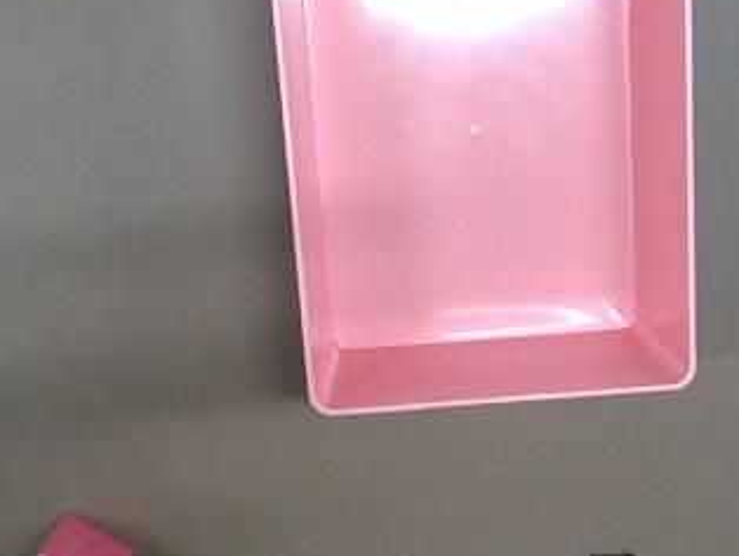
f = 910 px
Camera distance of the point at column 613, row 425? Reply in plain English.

Its depth is about 67.6 centimetres.

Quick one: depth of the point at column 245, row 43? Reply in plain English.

Maybe 61.2 centimetres.

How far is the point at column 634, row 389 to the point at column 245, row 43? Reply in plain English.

Roughly 34.0 centimetres in a straight line.

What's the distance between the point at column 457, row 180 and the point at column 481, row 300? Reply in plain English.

My estimate is 8.9 centimetres.

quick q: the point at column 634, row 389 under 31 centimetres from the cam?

No

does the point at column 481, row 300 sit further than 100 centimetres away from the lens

No

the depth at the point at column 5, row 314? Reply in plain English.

Depth: 66.1 centimetres.

